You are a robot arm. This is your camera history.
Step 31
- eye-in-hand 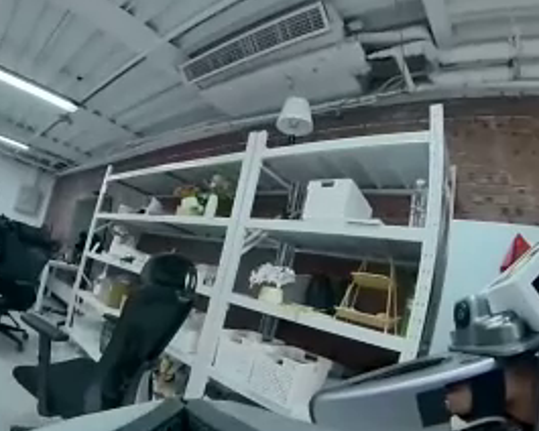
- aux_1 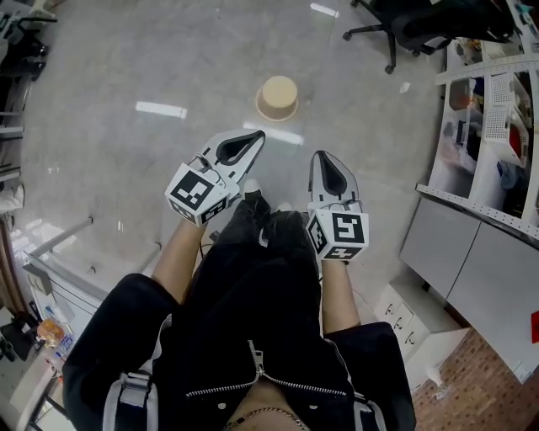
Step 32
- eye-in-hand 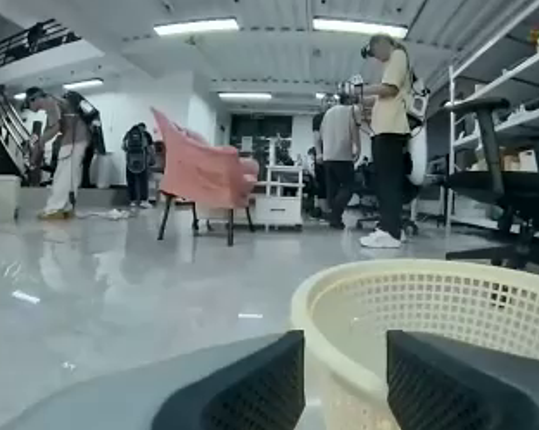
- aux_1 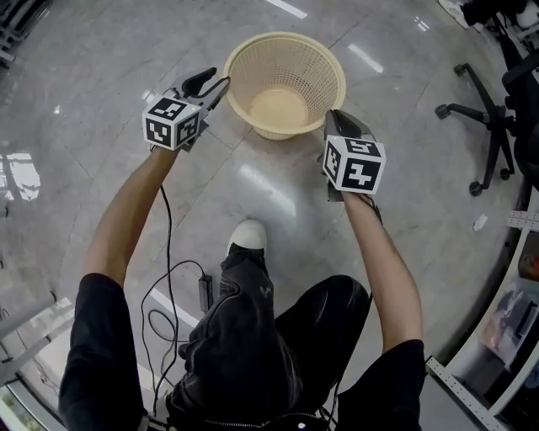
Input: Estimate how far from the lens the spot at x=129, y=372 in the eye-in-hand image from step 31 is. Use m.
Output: 1.04 metres
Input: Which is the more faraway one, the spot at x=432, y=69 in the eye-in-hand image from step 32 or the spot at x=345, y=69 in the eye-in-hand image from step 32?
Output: the spot at x=345, y=69 in the eye-in-hand image from step 32
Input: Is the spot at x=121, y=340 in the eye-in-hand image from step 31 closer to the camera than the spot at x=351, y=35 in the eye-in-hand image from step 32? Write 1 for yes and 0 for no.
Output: 1
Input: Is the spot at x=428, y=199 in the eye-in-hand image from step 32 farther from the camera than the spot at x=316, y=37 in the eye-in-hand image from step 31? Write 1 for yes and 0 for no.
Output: 1
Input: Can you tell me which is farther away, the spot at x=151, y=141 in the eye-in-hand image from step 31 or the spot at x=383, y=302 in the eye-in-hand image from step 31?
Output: the spot at x=151, y=141 in the eye-in-hand image from step 31
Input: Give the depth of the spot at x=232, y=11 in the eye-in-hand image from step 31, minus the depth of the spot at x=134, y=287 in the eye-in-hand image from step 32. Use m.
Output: 1.13 metres
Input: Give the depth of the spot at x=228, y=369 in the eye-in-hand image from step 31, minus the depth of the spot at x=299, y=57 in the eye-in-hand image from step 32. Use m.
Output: -2.96 metres
